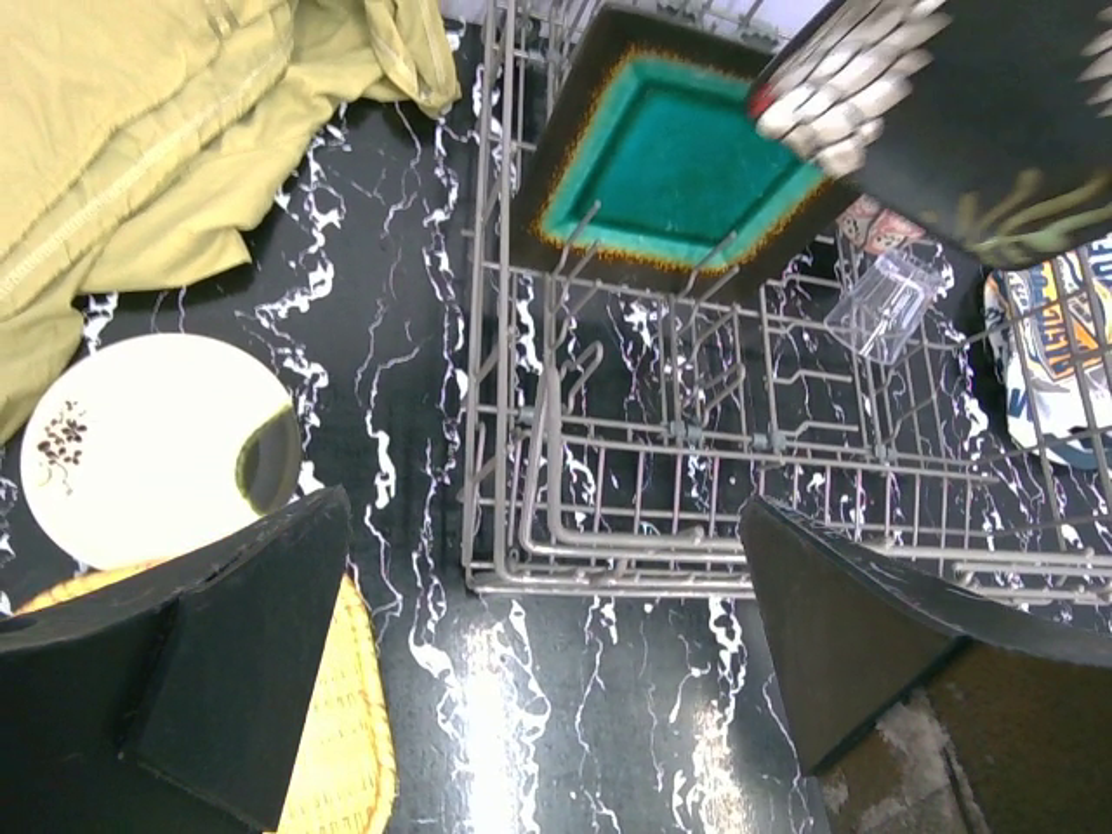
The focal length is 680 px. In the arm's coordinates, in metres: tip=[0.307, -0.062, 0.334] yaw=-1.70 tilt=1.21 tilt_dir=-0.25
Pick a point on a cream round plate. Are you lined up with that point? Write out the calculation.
Cream round plate: at (164, 442)
Going straight down, the gripper lands at: (402, 603)
Error right in the picture ≈ -0.154 m
Error up in the picture ≈ 0.092 m
Picture right, in the arm's axes = (cos(yaw), sin(yaw)) = (cos(-1.70), sin(-1.70)) = (-0.129, -0.992)
Picture up, in the arm's axes = (-sin(yaw), cos(yaw)) = (0.992, -0.129)
Move = error right · picture right + error up · picture up = -0.154 · (-0.129, -0.992) + 0.092 · (0.992, -0.129) = (0.111, 0.141) m
New position = tip + move = (0.307, -0.062) + (0.111, 0.141) = (0.418, 0.079) m
Length of the move = √(0.111² + 0.141²) = 0.179 m
Lined up (within 0.02 m)? 0.179 ≥ 0.02, so no
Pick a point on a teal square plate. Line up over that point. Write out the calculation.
Teal square plate: at (650, 139)
Going straight down, the gripper lands at: (402, 603)
Error right in the picture ≈ 0.104 m
Error up in the picture ≈ 0.250 m
Picture right, in the arm's axes = (cos(yaw), sin(yaw)) = (cos(-1.70), sin(-1.70)) = (-0.129, -0.992)
Picture up, in the arm's axes = (-sin(yaw), cos(yaw)) = (0.992, -0.129)
Move = error right · picture right + error up · picture up = 0.104 · (-0.129, -0.992) + 0.250 · (0.992, -0.129) = (0.235, -0.135) m
New position = tip + move = (0.307, -0.062) + (0.235, -0.135) = (0.542, -0.197) m
Length of the move = √(0.235² + (-0.135)²) = 0.271 m
Lined up to begin with (within 0.02 m)? 0.271 ≥ 0.02, so no
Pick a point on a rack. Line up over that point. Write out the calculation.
Rack: at (631, 412)
Going straight down, the gripper lands at: (402, 603)
Error right in the picture ≈ 0.165 m
Error up in the picture ≈ 0.150 m
Picture right, in the arm's axes = (cos(yaw), sin(yaw)) = (cos(-1.70), sin(-1.70)) = (-0.129, -0.992)
Picture up, in the arm's axes = (-sin(yaw), cos(yaw)) = (0.992, -0.129)
Move = error right · picture right + error up · picture up = 0.165 · (-0.129, -0.992) + 0.150 · (0.992, -0.129) = (0.128, -0.183) m
New position = tip + move = (0.307, -0.062) + (0.128, -0.183) = (0.435, -0.245) m
Length of the move = √(0.128² + (-0.183)²) = 0.223 m
Lined up to begin with (within 0.02 m)? 0.223 ≥ 0.02, so no
